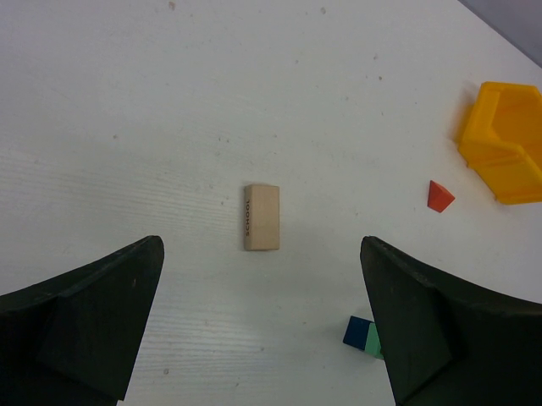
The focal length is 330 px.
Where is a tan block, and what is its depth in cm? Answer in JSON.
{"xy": [261, 217], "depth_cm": 29.8}
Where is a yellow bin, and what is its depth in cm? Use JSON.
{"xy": [504, 144], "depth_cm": 43.8}
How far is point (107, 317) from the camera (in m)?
0.101
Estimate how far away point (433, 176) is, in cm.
45.6
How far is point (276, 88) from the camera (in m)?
0.339
